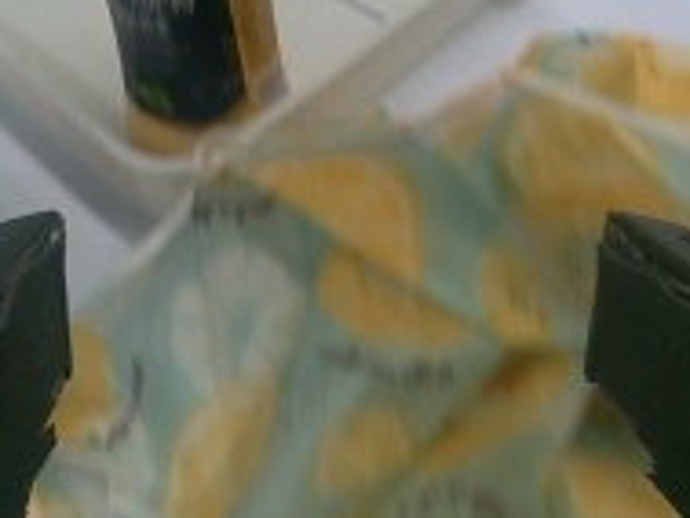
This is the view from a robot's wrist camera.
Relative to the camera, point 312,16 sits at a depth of 33.5 centimetres.
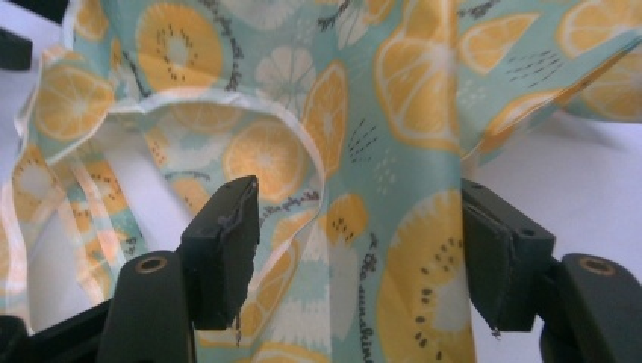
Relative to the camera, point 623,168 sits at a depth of 19.2 centimetres.
